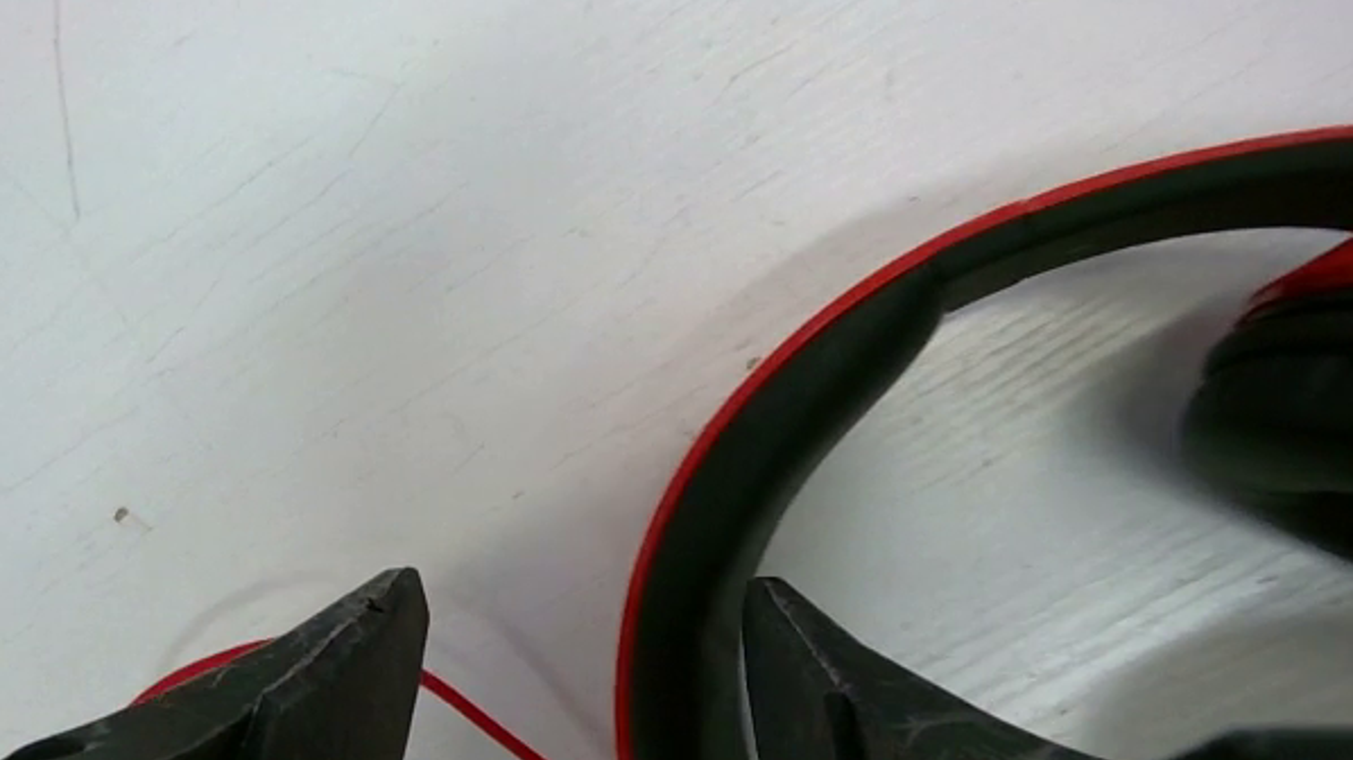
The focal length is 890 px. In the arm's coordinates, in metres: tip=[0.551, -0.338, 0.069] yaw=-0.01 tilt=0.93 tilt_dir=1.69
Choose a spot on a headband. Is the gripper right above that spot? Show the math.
Headband: pixel (686, 623)
Spot straight below the gripper: (620, 581)
Offset right in the picture ≈ 0.015 m
Offset up in the picture ≈ -0.008 m
Picture right, in the arm's axes = (cos(yaw), sin(yaw)) = (cos(-0.01), sin(-0.01)) = (1.000, -0.010)
Picture up, in the arm's axes = (-sin(yaw), cos(yaw)) = (0.010, 1.000)
Move = offset right × picture right + offset up × picture up = 0.015 × (1.000, -0.010) + (-0.008) × (0.010, 1.000) = (0.015, -0.008) m
Goal = tip + move = (0.551, -0.338) + (0.015, -0.008) = (0.566, -0.346) m
Distance to move = √(0.015² + (-0.008)²) = 0.017 m
Lined up (within 0.02 m)? 0.017 < 0.02, so yes
